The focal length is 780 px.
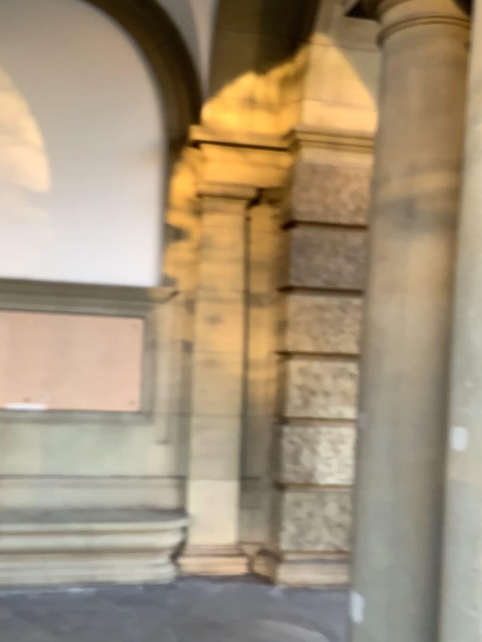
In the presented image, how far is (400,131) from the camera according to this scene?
111 inches

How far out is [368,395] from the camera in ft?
9.18

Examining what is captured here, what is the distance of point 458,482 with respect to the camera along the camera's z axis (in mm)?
2135

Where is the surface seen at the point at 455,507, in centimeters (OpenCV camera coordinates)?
(58, 51, 213)

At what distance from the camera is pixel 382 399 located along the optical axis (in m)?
2.75

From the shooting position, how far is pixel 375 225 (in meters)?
2.85

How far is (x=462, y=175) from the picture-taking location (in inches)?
87.6

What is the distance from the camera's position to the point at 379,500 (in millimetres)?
2729

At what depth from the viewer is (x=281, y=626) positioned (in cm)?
489

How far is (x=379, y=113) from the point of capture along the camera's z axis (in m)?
2.94
